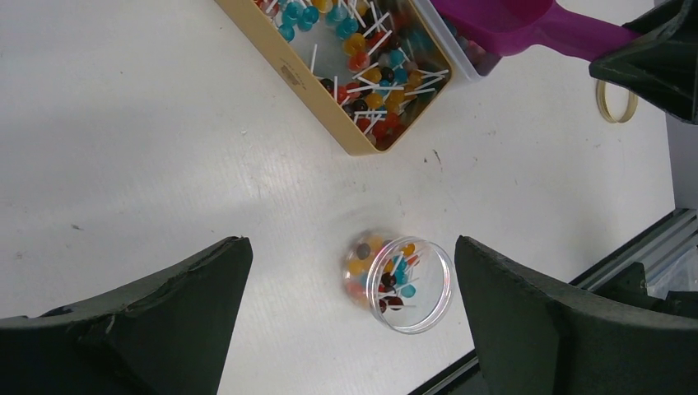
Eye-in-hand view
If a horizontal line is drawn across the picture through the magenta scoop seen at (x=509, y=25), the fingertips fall below it.
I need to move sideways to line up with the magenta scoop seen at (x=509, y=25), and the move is 12.5 centimetres right.
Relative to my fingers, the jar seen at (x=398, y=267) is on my right.
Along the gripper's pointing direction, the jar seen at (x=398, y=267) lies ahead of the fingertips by 9.1 centimetres.
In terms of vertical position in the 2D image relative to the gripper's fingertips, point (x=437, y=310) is further down.
